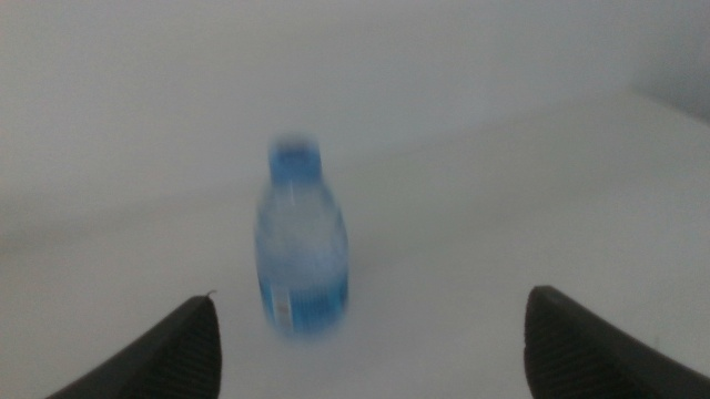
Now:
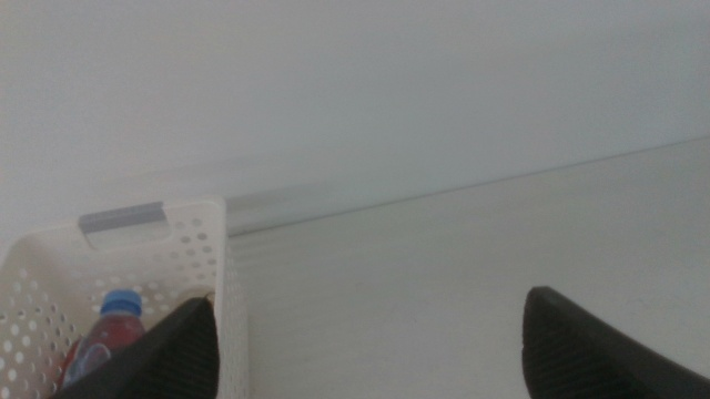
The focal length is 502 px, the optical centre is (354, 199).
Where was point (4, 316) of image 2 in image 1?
out of view
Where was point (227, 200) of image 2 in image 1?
out of view
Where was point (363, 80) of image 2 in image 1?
[140, 69]
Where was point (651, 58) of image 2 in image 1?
[460, 47]
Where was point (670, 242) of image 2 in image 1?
[501, 229]
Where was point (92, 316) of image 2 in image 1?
out of view
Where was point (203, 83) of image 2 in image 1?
out of view
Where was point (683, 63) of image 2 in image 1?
[492, 53]
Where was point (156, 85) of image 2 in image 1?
out of view
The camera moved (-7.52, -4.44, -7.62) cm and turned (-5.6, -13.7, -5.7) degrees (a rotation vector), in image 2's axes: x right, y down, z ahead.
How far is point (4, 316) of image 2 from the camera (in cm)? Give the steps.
Match in image 1: out of view, so can't triangulate
Estimated depth ≈ 39.1 cm
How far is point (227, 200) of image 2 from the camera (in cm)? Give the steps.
Match in image 1: out of view, so can't triangulate
Estimated depth ≈ 60.0 cm
